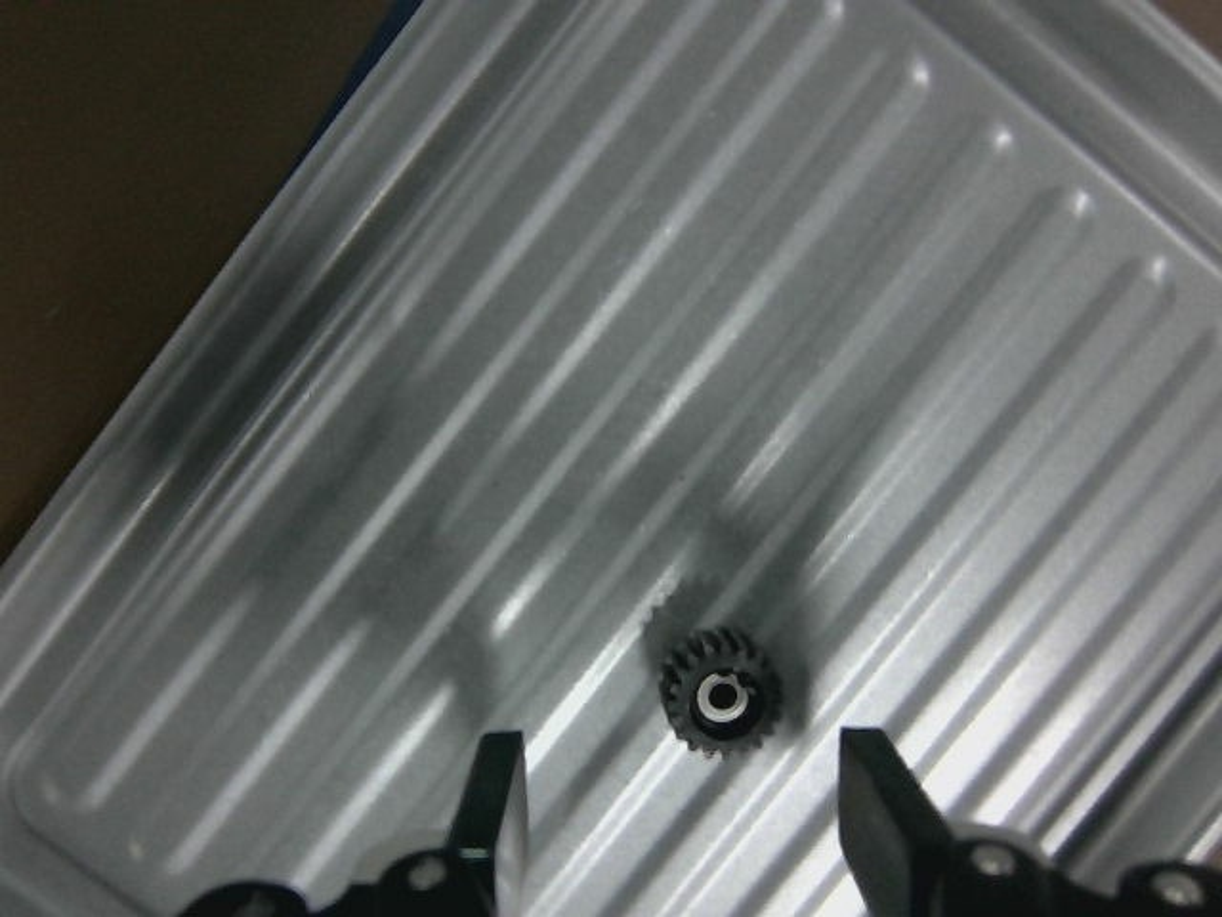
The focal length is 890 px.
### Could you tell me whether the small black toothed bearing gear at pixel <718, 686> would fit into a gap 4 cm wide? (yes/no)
Yes.

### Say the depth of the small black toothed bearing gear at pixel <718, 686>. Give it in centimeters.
Maybe 16.0 cm.

